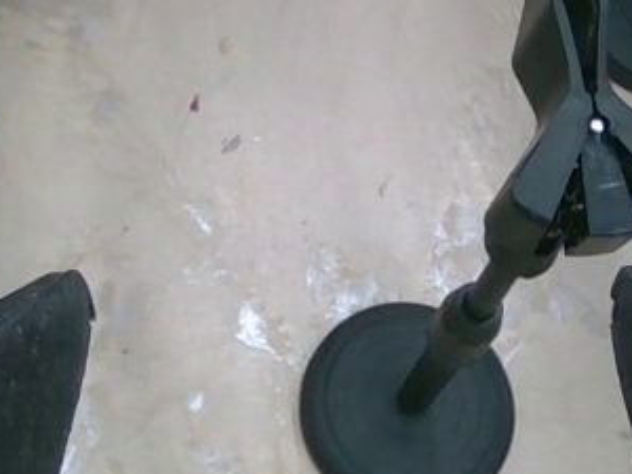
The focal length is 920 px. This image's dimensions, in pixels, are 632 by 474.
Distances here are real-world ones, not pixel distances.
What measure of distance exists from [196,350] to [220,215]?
3.07 inches

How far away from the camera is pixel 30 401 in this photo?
0.394 ft

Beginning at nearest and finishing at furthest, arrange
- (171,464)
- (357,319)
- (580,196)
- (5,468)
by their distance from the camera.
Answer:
(5,468)
(580,196)
(171,464)
(357,319)

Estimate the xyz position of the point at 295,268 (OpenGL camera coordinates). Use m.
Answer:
(-0.011, -0.017, -0.504)

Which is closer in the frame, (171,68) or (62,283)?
(62,283)

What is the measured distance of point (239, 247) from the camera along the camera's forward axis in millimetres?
505

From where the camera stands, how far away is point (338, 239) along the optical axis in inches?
20.24

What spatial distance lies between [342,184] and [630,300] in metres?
0.389

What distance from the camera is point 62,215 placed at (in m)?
0.503

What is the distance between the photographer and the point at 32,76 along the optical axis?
1.763 feet

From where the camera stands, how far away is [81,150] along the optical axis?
1.709 feet

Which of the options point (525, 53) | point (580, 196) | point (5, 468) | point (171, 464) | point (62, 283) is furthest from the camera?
point (171, 464)

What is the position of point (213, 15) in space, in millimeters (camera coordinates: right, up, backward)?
(-64, 139, -570)

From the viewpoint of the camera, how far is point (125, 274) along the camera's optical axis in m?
0.492

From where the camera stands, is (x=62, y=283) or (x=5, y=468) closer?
(x=5, y=468)

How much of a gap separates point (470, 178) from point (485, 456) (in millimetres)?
164

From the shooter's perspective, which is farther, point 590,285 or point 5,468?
point 590,285

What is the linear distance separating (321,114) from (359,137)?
2.7 cm

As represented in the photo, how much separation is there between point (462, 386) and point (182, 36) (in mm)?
269

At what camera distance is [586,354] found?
0.500 m

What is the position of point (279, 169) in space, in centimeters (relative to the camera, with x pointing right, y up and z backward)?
(-2.1, 3.9, -52.9)

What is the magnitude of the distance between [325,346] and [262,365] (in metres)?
0.034

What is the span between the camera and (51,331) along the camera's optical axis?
132mm
